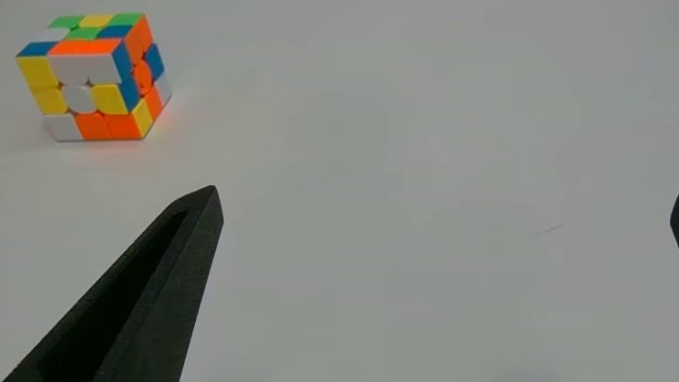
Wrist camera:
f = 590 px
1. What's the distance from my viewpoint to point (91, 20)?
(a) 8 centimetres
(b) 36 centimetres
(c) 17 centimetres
b
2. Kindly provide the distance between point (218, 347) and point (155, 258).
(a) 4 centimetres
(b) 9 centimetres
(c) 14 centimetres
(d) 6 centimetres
c
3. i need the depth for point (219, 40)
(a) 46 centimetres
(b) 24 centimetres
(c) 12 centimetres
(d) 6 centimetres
a
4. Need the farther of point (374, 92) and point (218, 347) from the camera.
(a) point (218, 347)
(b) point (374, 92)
b
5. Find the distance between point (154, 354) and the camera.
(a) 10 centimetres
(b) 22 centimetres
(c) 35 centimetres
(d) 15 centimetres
a
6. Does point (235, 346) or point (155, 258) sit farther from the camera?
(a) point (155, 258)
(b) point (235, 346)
b
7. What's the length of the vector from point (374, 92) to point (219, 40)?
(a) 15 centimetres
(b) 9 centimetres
a
